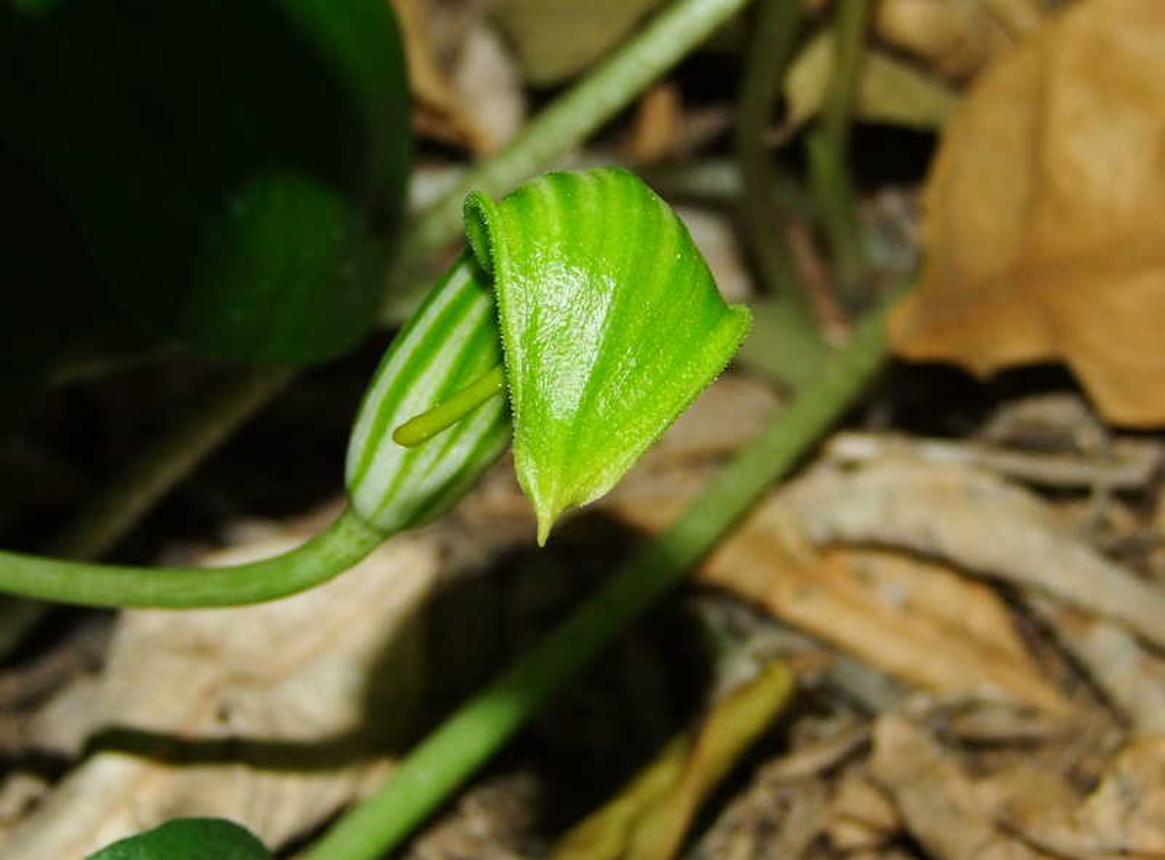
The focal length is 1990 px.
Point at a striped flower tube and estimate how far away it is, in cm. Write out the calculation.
Pixel: (417, 390)
Endpoints: (388, 533), (472, 259)
Size in pixels = √((472 - 388)² + (533 - 259)²) = 287 px
Real size ≈ 1.9 cm
Depth = focal length · real size / size in pixels = 1990 · 1.9 / 287 = 13.2 cm
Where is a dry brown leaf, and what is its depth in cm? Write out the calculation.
Pixel: (883, 610)
Endpoints: (723, 546), (1066, 703)
Size in pixels = √((1066 - 723)² + (703 - 546)²) = 377 px
Real size ≈ 3.4 cm
Depth = focal length · real size / size in pixels = 1990 · 3.4 / 377 = 17.9 cm
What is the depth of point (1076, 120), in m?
0.186
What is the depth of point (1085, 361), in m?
0.185
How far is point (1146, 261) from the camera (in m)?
0.183
